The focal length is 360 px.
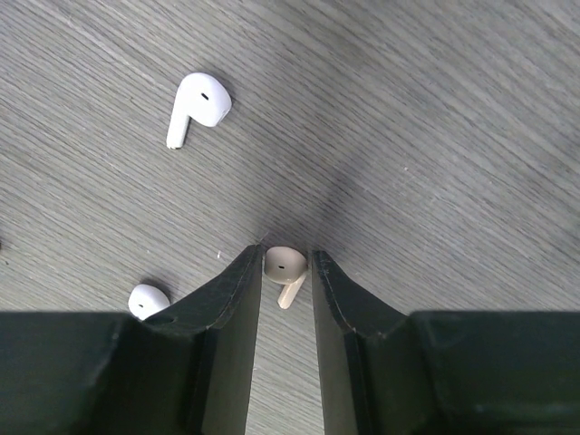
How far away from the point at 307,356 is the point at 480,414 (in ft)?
0.519

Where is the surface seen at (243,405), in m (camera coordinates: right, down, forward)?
(-0.014, 0.054, 0.101)

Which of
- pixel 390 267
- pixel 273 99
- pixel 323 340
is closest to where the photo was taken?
pixel 323 340

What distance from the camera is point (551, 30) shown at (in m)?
0.109

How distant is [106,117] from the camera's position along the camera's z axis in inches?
5.32

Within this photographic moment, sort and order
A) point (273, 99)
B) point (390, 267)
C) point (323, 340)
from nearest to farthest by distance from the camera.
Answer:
point (323, 340)
point (273, 99)
point (390, 267)

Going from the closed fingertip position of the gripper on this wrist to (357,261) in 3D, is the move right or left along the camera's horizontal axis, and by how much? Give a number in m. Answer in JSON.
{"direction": "right", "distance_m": 0.031}

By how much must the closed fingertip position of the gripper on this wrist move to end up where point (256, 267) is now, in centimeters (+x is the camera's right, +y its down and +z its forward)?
(-1.0, 0.0, -2.0)

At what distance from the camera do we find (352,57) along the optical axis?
11.8 cm

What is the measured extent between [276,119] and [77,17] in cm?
7.7

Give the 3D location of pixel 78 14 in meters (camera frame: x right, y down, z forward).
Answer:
(-0.073, -0.070, 0.121)

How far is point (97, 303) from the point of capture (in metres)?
0.176

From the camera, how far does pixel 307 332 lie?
0.558ft

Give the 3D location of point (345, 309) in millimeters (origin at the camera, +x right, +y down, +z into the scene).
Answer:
(13, 22, 84)

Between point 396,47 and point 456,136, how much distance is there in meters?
0.037

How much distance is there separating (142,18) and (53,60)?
39 millimetres

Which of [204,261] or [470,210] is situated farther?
[204,261]

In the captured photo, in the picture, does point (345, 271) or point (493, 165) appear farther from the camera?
point (345, 271)

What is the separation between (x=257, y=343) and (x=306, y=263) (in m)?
0.055

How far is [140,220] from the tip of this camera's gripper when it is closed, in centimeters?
6.5

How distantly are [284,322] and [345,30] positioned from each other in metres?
0.125

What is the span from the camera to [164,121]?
0.439ft

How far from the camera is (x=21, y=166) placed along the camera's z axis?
0.486 ft

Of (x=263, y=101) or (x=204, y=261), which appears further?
(x=204, y=261)

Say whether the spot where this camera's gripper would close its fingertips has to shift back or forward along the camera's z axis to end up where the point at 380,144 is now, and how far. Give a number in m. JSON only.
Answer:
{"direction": "back", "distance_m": 0.020}

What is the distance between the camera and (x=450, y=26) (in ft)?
0.364

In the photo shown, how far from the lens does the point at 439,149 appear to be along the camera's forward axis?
127 mm
